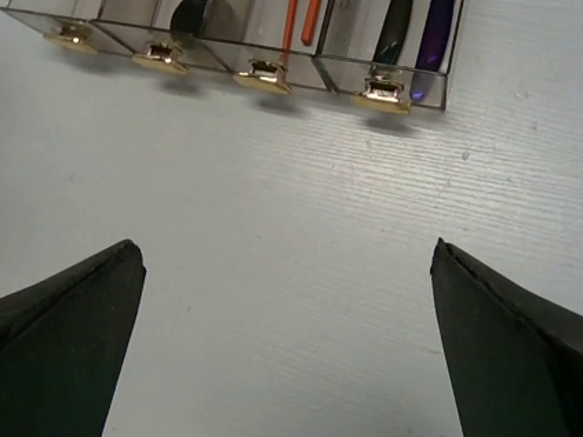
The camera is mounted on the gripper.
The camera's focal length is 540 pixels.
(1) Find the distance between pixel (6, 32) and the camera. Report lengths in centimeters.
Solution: Somewhere near 46.3 centimeters.
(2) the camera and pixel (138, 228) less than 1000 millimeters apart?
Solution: yes
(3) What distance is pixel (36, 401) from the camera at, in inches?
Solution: 3.7 inches.
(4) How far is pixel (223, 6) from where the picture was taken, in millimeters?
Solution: Roughly 392 millimeters.
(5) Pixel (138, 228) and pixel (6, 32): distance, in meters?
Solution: 0.219 meters
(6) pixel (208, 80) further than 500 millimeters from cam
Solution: no
